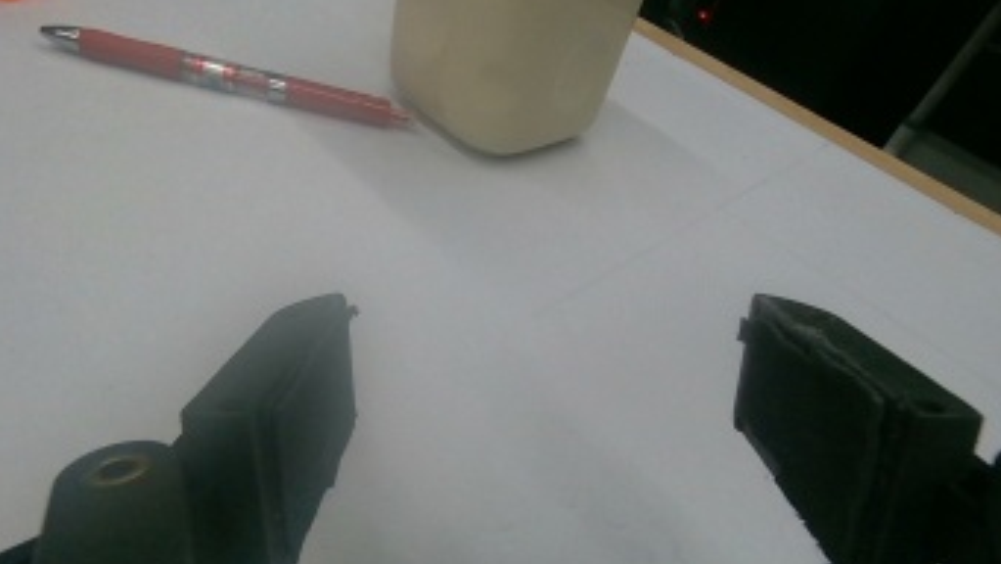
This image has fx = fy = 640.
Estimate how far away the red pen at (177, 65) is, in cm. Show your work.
Real size ≈ 14.6 cm
Edge pixels: (39, 32), (407, 120)
Size in the image = √((407 − 39)² + (120 − 32)²) = 378 px
Depth = focal length × real size / size in the image = 640 × 14.6 / 378 = 24.7 cm
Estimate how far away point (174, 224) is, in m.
0.200
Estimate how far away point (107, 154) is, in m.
0.216
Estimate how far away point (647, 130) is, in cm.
33.5
